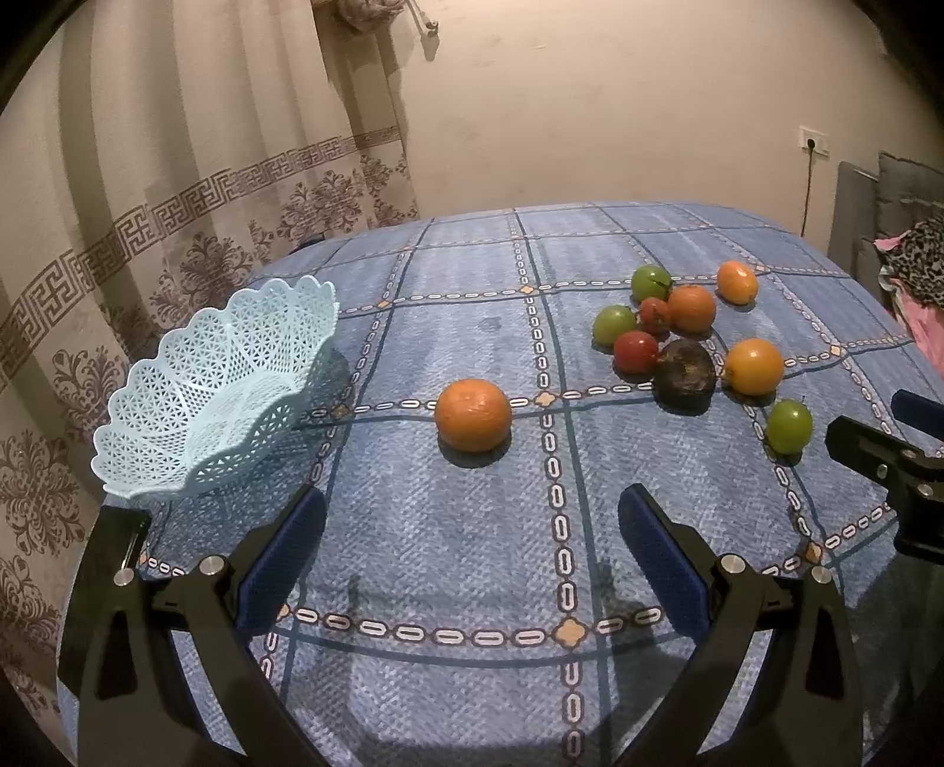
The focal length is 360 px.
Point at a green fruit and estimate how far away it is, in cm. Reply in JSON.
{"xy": [614, 320], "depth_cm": 21.7}
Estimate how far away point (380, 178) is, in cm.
96.1
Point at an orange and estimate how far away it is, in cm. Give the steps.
Location: (473, 411)
Edges: (434, 415), (511, 415)
Span in the image = 511 - 434 = 77 px
Real span ≈ 3.7 cm
Distance from the camera = focal length × real span / span in the image = 360 × 3.7 / 77 = 17.3 cm
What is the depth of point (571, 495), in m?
0.16
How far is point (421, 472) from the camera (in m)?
0.18
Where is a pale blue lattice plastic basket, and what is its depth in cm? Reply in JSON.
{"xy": [198, 413], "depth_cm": 23.7}
